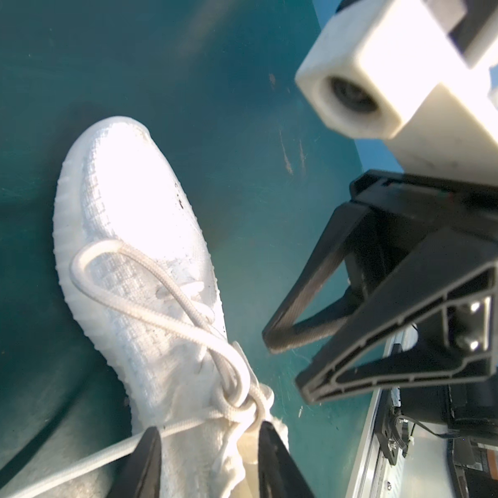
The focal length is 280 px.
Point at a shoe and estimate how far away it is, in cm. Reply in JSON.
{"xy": [122, 206], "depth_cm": 13.7}
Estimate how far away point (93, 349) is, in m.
0.148
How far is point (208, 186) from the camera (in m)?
0.231
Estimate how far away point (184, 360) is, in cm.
13.1
